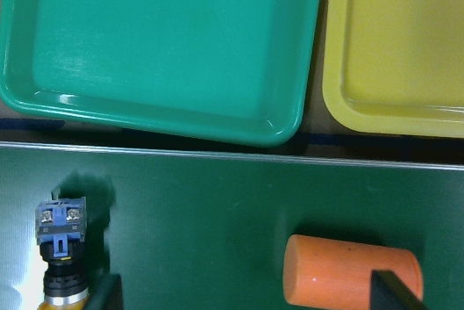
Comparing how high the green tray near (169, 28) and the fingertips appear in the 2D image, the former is higher.
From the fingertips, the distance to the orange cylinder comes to 0.122 m.
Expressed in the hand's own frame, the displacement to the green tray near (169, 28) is 0.049 m left, 0.125 m up and 0.201 m forward.
